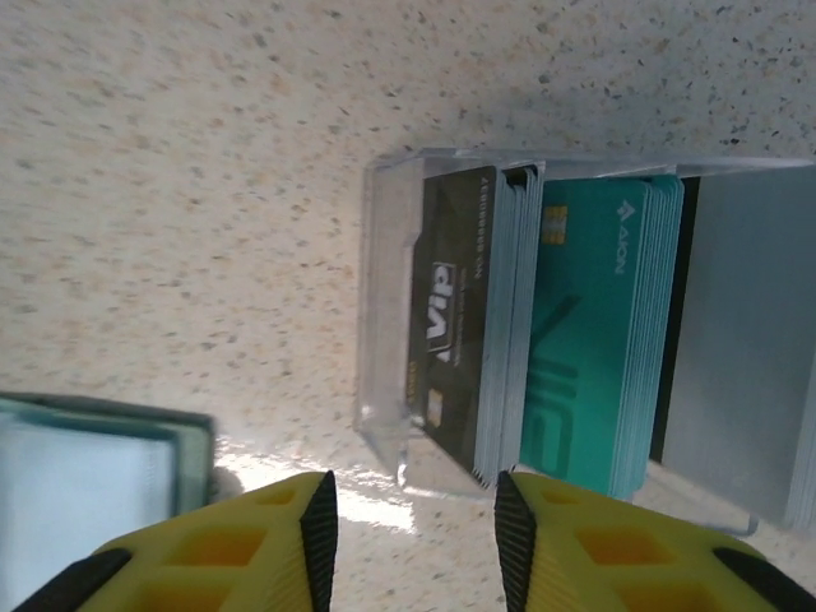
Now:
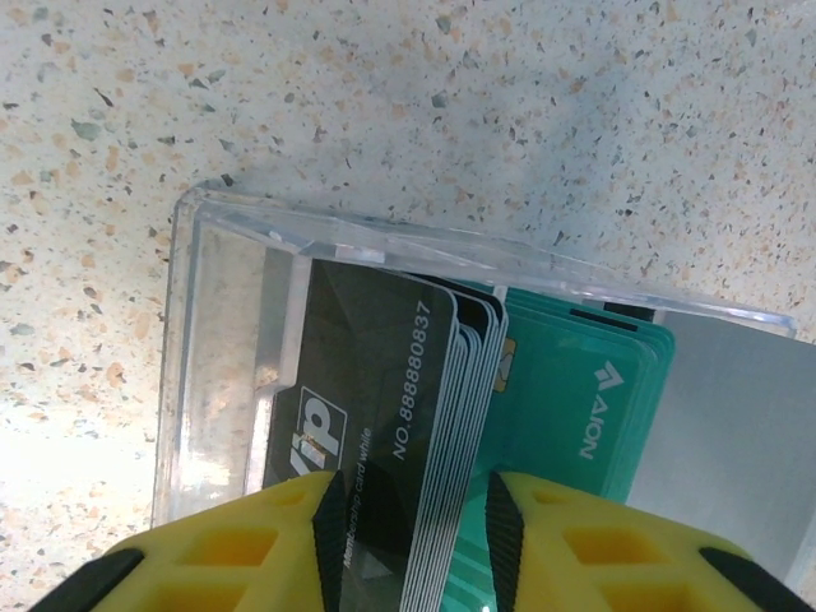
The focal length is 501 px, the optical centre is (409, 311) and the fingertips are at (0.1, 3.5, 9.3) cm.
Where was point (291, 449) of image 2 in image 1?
[428, 307]
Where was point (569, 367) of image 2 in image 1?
[601, 212]
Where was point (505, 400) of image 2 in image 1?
[565, 249]
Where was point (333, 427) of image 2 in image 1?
[449, 278]
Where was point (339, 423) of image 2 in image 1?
[452, 274]
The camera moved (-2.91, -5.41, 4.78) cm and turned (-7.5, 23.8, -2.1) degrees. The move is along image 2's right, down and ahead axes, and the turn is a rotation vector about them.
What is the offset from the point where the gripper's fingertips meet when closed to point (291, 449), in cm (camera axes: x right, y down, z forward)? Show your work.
Same point in image 1: (428, 307)
Lens distortion: small
With the camera's turn undone = (428, 307) rotated by (7.5, -23.8, 2.1) degrees = (211, 234)
Parallax in y = 234 − 449 = -215 px
Pixels from centre = 234 − 311 = -77 px
Depth = (focal length × move down − pixels from centre × move ahead) ÷ parallax = (501 × (-5.41) − (-77) × 4.78) ÷ (-215) = (-2710.41 − (-368.06)) ÷ (-215) = -2342.35 ÷ (-215) = 10.9 cm
Right of the camera = (x − centre x) × depth ÷ focal length = (291 − 409) × 10.9 ÷ 501 = -2.6 cm
Down from the camera = (y − centre y) × depth ÷ focal length = (449 − 311) × 10.9 ÷ 501 = 3.0 cm
Offset = (right, down, depth) − fingertips = (-2.6, 3.0, 10.9) − (0.1, 3.5, 9.3) = (-2.7, -0.5, 1.6) cm
Is that point where the fingertips would close? no
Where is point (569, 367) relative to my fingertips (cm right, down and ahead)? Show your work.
Same point in image 1: (601, 212)
Lens distortion: small
With the camera's turn undone = (601, 212) rotated by (7.5, -23.8, 2.1) degrees = (391, 153)
Parallax in y = 153 − 367 = -214 px
Pixels from centre = 153 − 311 = -158 px
Depth = (focal length × move down − pixels from centre × move ahead) ÷ parallax = (501 × (-5.41) − (-158) × 4.78) ÷ (-214) = (-2710.41 − (-755.24)) ÷ (-214) = -1955.17 ÷ (-214) = 9.1 cm
Right of the camera = (x − centre x) × depth ÷ focal length = (569 − 409) × 9.1 ÷ 501 = 2.9 cm
Down from the camera = (y − centre y) × depth ÷ focal length = (367 − 311) × 9.1 ÷ 501 = 1.0 cm
Offset = (right, down, depth) − fingertips = (2.9, 1.0, 9.1) − (0.1, 3.5, 9.3) = (2.8, -2.5, -0.2) cm
Is that point where the fingertips would close? no
